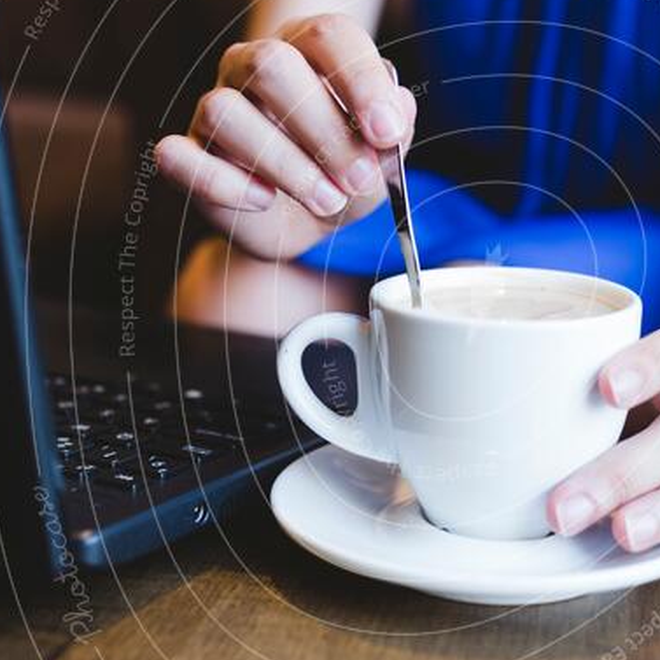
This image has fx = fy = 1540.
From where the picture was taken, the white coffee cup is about 49 centimeters away.
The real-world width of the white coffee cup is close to 9 centimeters.
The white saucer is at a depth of 50 centimeters.
